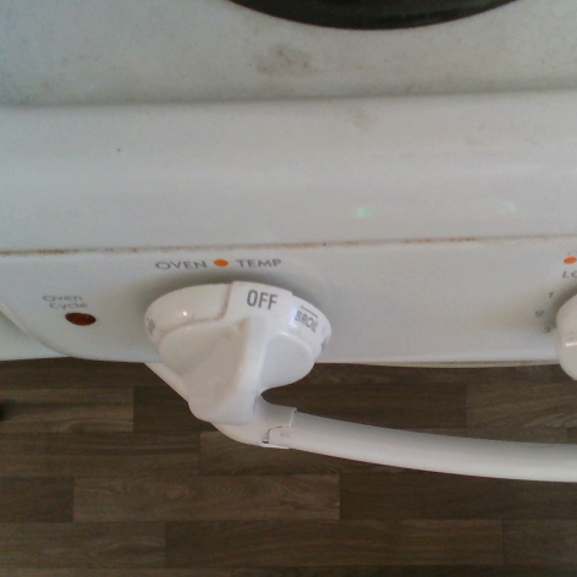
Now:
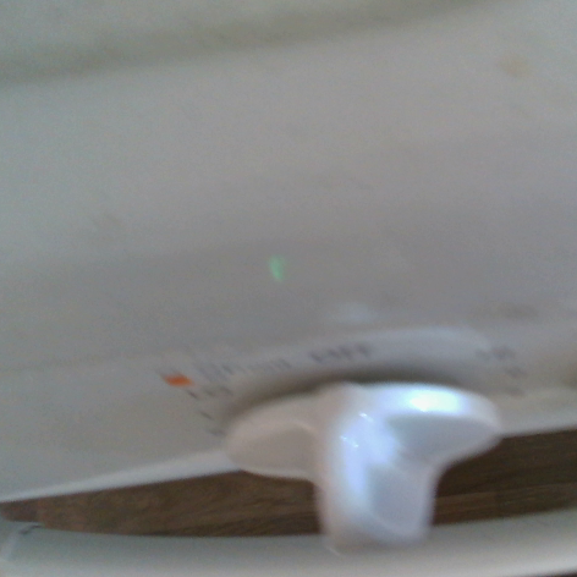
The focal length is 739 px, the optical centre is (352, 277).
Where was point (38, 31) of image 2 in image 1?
[568, 72]
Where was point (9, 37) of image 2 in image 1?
[554, 73]
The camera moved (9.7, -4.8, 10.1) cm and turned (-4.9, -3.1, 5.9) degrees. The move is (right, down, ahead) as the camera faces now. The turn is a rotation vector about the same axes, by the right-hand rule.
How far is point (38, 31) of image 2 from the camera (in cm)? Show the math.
In image 1: (568, 72)
Lens distortion: small
Corrected for the turn = (568, 72) rotated by (4.9, 3.1, -5.9) degrees = (592, -27)
Parallax in x = 592 - 38 = 554 px
Pixels from centre = 592 - 352 = 240 px
Depth = (focal length * move right - pixels from centre * move ahead) / parallax = (739 * 9.7 - 240 * 10.1) / 554 = (7168.3 - 2424) / 554 = 4744.3 / 554 = 8.6 cm
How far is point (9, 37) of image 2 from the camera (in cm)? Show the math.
In image 1: (554, 73)
Lens distortion: small
Corrected for the turn = (554, 73) rotated by (4.9, 3.1, -5.9) degrees = (578, -24)
Parallax in x = 578 - 9 = 569 px
Pixels from centre = 578 - 352 = 226 px
Depth = (focal length * move right - pixels from centre * move ahead) / parallax = (739 * 9.7 - 226 * 10.1) / 569 = (7168.3 - 2282.6) / 569 = 4885.7 / 569 = 8.6 cm
